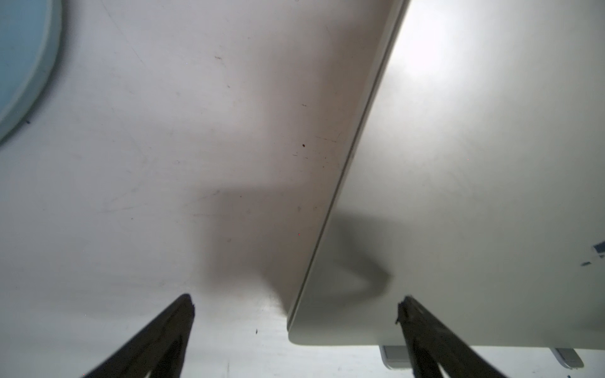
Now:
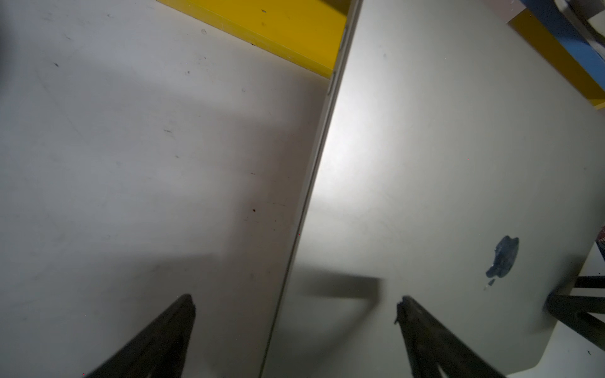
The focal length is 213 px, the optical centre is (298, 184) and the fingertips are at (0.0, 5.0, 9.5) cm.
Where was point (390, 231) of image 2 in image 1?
[459, 185]
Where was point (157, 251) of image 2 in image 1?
[217, 178]
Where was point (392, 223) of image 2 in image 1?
[464, 176]
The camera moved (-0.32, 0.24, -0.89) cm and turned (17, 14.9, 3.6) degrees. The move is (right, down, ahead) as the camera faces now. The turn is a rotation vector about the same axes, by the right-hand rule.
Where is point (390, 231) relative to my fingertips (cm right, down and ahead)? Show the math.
Same point in image 1: (459, 185)
Lens distortion: small
With the camera's turn undone = (459, 185) rotated by (-17, -14.9, -3.6) degrees = (390, 238)
Disparity in y = 238 - 231 = 7 px, too small to triangulate
Depth ≈ 9.8 cm
Right of the camera ≈ 4.2 cm
Down from the camera ≈ 2.0 cm
From the fingertips = (right, down, depth) - fingertips = (4.2, 2.0, 9.8) - (0.0, 5.0, 9.5) = (4.2, -3.0, 0.3) cm
Would the fingertips close on that exact spot? no
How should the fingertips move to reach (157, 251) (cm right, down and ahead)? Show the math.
Same point in image 1: (217, 178)
Lens distortion: small
With the camera's turn undone = (217, 178) rotated by (-17, -14.9, -3.6) degrees = (141, 255)
Disparity in x = 141 - 157 = -16 px
Pixels from centre = 141 - 298 = -157 px
Depth = (focal length · move right - pixels from centre · move ahead) / disparity = (213 · (-0.32) - (-157) · (-0.89)) / (-16) = (-68.16 - 139.73) / (-16) = -207.89 / (-16) = 13.0 cm
Right of the camera ≈ -8.6 cm
Down from the camera ≈ 3.8 cm
From the fingertips = (right, down, depth) - fingertips = (-8.6, 3.8, 13.0) - (0.0, 5.0, 9.5) = (-8.6, -1.2, 3.5) cm
Would the fingertips close on that exact spot? no
